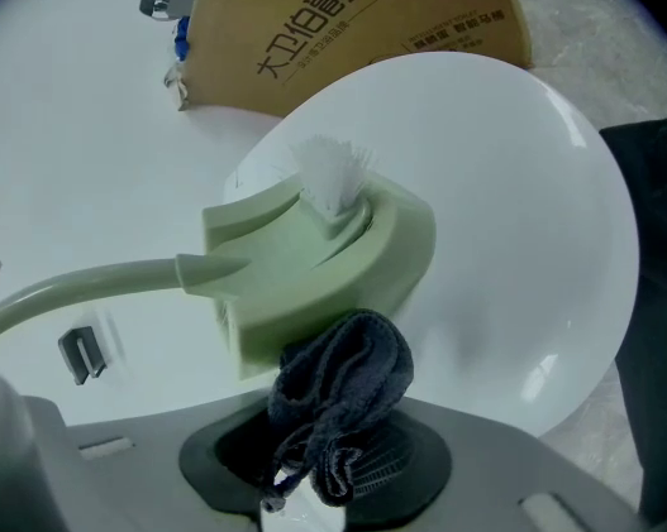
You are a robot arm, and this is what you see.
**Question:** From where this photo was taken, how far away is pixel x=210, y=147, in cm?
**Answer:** 54.9

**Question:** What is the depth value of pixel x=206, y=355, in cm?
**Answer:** 60.5

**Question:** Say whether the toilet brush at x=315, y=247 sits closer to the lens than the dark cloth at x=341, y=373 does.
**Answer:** no

